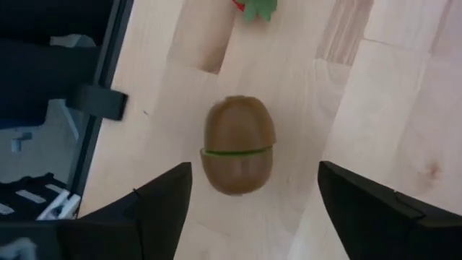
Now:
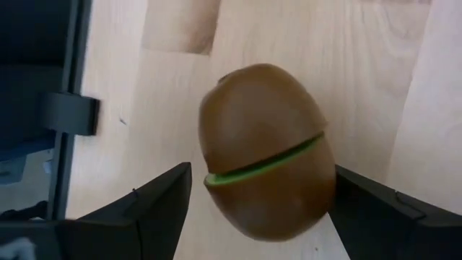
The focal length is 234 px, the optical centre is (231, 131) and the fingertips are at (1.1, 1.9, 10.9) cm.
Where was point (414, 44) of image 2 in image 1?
[342, 88]
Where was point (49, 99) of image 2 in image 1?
[81, 88]
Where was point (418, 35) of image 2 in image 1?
[344, 83]
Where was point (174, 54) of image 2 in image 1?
[191, 69]
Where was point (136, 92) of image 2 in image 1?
[159, 92]
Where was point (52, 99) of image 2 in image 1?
[84, 89]
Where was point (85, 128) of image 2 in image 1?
[115, 114]
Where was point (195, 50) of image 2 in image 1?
[208, 69]
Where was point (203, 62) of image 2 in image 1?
[213, 79]
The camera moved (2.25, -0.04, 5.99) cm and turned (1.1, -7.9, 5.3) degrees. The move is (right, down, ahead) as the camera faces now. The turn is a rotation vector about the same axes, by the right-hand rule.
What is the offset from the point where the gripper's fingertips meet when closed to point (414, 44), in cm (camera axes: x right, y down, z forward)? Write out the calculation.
Same point in image 1: (342, 88)
Lens distortion: small
Corrected for the turn = (342, 88) rotated by (-1.1, 7.9, -5.3) degrees = (379, 77)
Parallax in x = 379 - 414 = -35 px
Pixels from centre = 379 - 231 = 148 px
Depth = (focal length * move right - pixels from centre * move ahead) / parallax = (234 * 2.25 - 148 * 5.99) / (-35) = (526.5 - 886.52) / (-35) = -360.02 / (-35) = 10.3 cm
Right of the camera: about 8.2 cm
Down from the camera: about -3.9 cm
Offset = (right, down, depth) - fingertips = (8.2, -3.9, 10.3) - (1.1, 1.9, 10.9) = (7.1, -5.8, -0.6) cm
Would closing now pinch that exact spot? no
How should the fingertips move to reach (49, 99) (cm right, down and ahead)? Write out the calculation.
Same point in image 1: (81, 88)
Lens distortion: small
Corrected for the turn = (81, 88) rotated by (-1.1, 7.9, -5.3) degrees = (121, 107)
Parallax in x = 121 - 49 = 72 px
Pixels from centre = 121 - 231 = -110 px
Depth = (focal length * move right - pixels from centre * move ahead) / parallax = (234 * 2.25 - (-110) * 5.99) / 72 = (526.5 - (-658.9)) / 72 = 1185.4 / 72 = 16.5 cm
Right of the camera: about -13.0 cm
Down from the camera: about -2.3 cm
Offset = (right, down, depth) - fingertips = (-13.0, -2.3, 16.5) - (1.1, 1.9, 10.9) = (-14.1, -4.2, 5.6) cm
Would closing now pinch that exact spot? no
